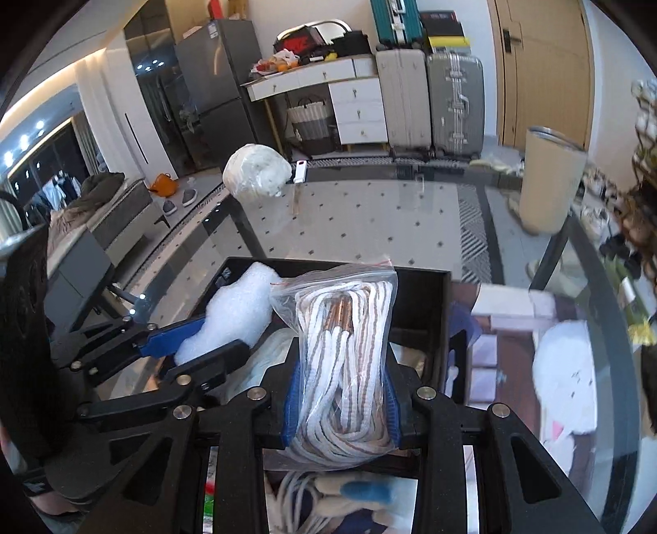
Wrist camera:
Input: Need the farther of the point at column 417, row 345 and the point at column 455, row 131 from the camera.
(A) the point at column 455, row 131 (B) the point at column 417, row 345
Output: A
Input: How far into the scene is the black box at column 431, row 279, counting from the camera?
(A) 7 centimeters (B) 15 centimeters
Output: B
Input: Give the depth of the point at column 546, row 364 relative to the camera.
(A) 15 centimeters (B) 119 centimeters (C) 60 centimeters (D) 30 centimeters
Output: A
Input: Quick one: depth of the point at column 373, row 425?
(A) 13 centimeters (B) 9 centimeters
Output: B
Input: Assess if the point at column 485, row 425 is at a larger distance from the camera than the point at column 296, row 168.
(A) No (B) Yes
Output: A
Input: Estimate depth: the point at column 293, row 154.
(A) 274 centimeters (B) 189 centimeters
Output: B
